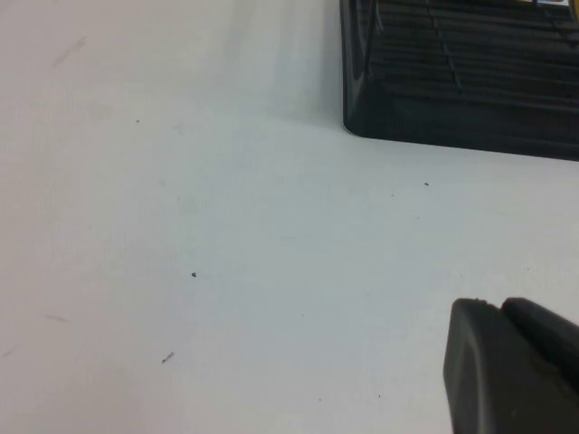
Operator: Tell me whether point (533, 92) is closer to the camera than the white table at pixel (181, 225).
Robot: No.
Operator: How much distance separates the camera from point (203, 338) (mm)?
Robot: 272 millimetres.
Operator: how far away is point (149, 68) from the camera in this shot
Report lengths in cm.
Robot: 45.5 centimetres.
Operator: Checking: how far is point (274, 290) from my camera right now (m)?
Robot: 0.294 metres.
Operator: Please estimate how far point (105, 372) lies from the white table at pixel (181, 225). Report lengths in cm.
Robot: 9.9 centimetres.
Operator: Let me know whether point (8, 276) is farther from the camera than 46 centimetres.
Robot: No.
